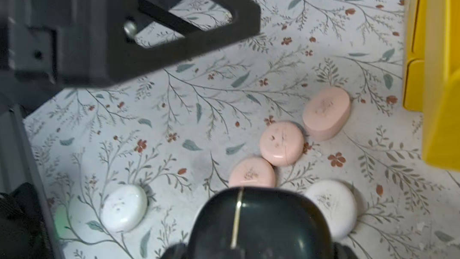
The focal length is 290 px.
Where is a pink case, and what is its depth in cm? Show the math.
Location: (326, 111)
Edges: (306, 130), (349, 96)
Size in pixels = sqrt((349 - 306)^2 + (130 - 96)^2) = 55 px
Physical size ≈ 5.9 cm
Distance from the camera = focal length * physical size / size in pixels = 290 * 5.9 / 55 = 31.1 cm
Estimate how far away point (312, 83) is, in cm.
37.5
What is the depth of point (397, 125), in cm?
30.8
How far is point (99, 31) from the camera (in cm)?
9.9
